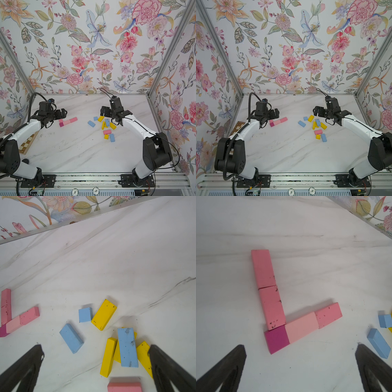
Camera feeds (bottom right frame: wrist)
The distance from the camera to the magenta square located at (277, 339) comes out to 172 mm.
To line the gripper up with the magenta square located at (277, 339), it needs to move 36 mm left.
